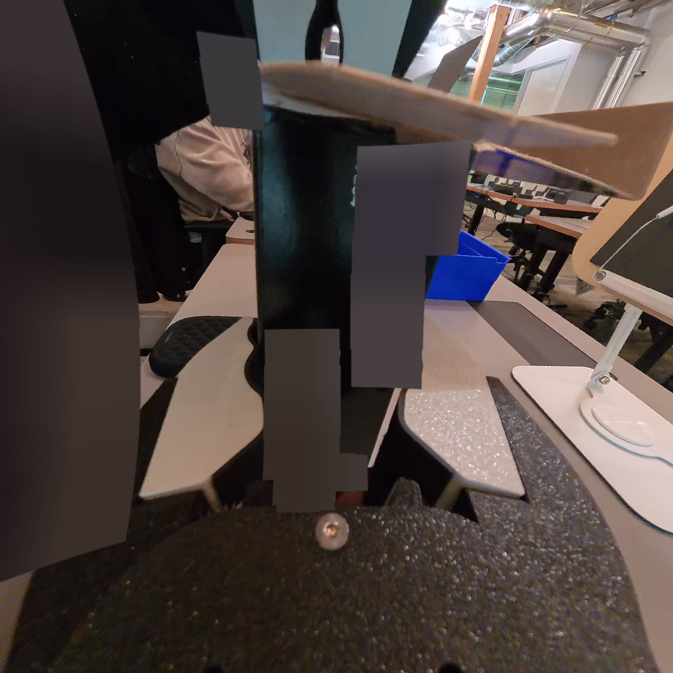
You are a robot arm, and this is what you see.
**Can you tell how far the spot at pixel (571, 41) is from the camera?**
380.0 cm

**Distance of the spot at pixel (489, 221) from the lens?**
425.8 cm

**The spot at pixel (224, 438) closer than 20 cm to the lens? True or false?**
True

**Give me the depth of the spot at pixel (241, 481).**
6.8 cm

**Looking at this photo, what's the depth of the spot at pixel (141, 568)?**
4.5 cm

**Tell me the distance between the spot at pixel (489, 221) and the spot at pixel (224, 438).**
511.1 cm

